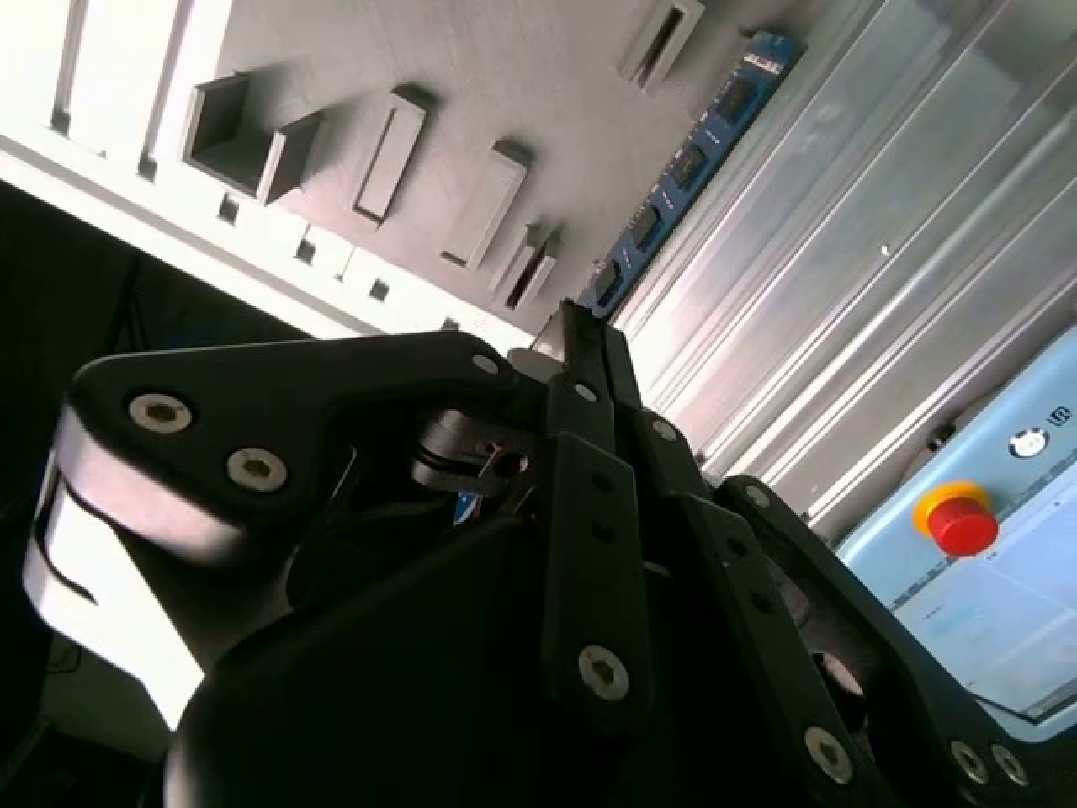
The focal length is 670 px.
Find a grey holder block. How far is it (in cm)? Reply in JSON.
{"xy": [259, 164], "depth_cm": 28.5}
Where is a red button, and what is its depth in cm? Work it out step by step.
Location: (963, 526)
Endpoints: (944, 502), (981, 551)
Apparent size = √((981 - 944)² + (551 - 502)²) = 61 px
Real size ≈ 2.9 cm
Distance from the camera = focal length · real size / apparent size = 670 · 2.9 / 61 = 31.9 cm
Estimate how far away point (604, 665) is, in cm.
6.9
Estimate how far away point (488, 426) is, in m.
0.112
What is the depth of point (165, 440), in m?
0.071
